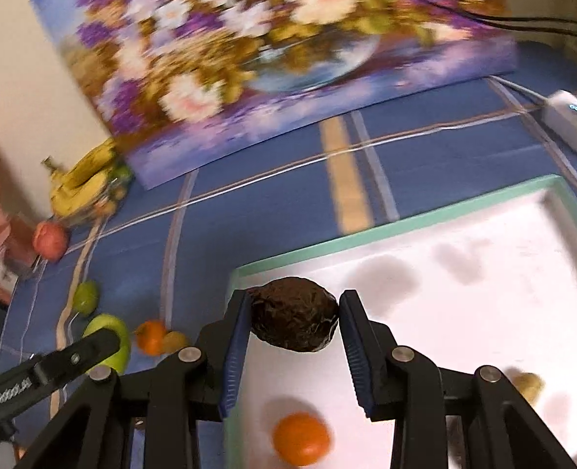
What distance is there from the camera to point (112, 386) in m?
0.063

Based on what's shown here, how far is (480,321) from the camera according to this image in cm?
17.1

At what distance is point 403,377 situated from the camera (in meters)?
0.071

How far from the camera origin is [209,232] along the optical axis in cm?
32.2

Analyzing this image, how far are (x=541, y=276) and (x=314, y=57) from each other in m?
0.318

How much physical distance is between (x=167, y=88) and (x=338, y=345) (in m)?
0.353

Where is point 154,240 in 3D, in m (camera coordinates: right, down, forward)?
(-0.172, 0.008, 0.359)

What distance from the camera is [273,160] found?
349 millimetres

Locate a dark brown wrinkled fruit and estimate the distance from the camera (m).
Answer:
(295, 322), 0.116 m

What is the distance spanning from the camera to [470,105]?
277 mm

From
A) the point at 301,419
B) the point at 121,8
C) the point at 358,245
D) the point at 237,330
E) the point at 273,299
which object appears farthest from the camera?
the point at 121,8

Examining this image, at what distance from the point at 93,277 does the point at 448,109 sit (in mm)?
526

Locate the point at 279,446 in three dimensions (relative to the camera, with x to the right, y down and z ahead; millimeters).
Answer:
(-6, 132, 153)

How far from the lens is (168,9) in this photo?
25.7cm

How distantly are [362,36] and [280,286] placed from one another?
30.4 centimetres

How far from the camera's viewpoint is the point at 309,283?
12.6 cm

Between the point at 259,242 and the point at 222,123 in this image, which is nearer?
the point at 259,242

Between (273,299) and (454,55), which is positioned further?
(454,55)
